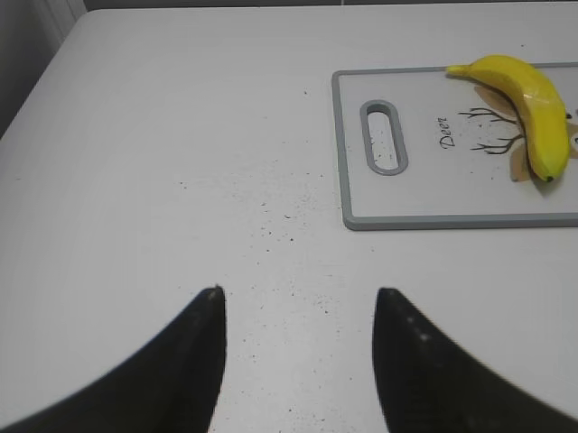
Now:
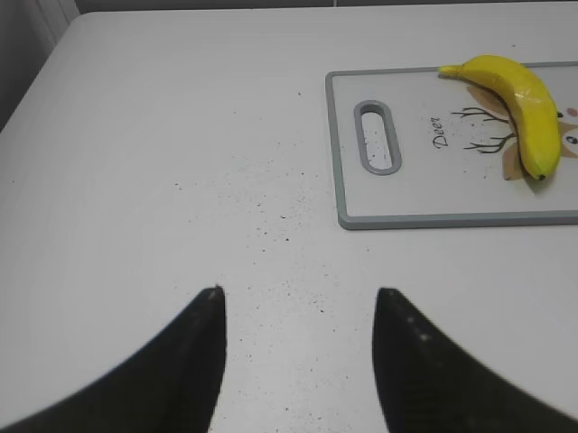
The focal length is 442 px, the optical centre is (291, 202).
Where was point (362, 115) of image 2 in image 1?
[368, 115]
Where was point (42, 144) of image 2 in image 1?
[48, 142]
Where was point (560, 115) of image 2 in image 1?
[569, 117]
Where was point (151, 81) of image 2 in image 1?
[156, 79]
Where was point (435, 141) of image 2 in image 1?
[442, 141]
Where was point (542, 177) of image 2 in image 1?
[550, 179]
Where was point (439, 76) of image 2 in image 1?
[446, 76]
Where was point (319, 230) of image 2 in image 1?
[323, 230]
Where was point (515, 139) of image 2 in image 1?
[522, 140]
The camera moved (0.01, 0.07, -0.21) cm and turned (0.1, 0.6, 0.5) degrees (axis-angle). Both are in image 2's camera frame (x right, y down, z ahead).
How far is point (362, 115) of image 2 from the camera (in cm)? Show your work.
Same point in image 1: (368, 115)
Lens distortion: small
Without the rotation = (368, 115) rotated by (-0.1, -0.6, -0.5) degrees = (362, 115)
Parallax in x = 362 - 362 = 0 px, too small to triangulate
Depth by eye ~ 49.2 cm
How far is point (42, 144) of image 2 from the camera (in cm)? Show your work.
Same point in image 1: (48, 142)
Lens distortion: small
Without the rotation = (48, 142) rotated by (-0.1, -0.6, -0.5) degrees = (41, 145)
Parallax in x = 41 - 42 = -1 px, too small to triangulate
Depth by eye ~ 48.2 cm
